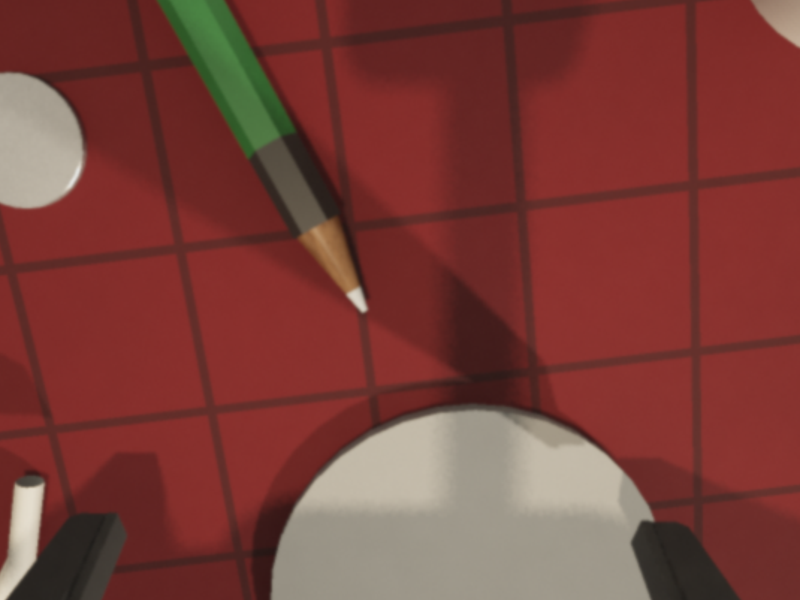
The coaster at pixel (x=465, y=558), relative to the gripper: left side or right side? right
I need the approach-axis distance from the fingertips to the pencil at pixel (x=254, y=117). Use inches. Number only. 1.6
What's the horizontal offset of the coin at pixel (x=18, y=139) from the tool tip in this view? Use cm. left 7.0
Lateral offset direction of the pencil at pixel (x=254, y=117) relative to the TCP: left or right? left
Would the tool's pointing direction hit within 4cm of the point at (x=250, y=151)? No.
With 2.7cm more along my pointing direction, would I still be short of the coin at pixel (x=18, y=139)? Yes.
